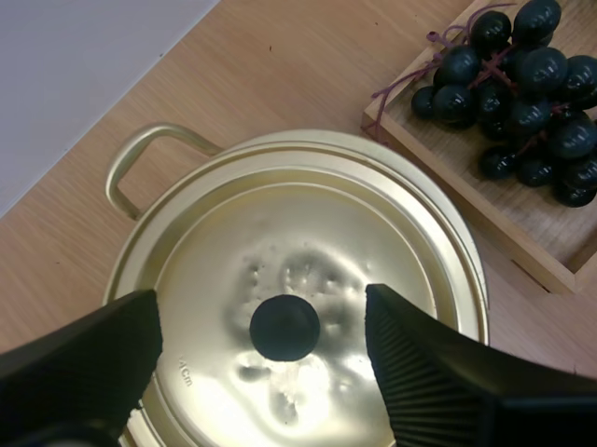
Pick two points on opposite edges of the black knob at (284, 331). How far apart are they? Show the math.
True size ≈ 2.5 cm
Opposite edges: (284, 294), (284, 361)
Size in the image = 361 - 294 = 67 px
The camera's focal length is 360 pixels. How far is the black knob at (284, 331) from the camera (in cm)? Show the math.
Distance = focal length · true size / size in the image = 360 · 2.5 / 67 = 13.4 cm
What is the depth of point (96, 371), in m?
0.082
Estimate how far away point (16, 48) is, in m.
0.278
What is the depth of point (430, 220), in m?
0.168
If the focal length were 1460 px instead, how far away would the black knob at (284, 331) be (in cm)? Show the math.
Distance = focal length · true size / size in the image = 1460 · 2.5 / 67 = 54.5 cm
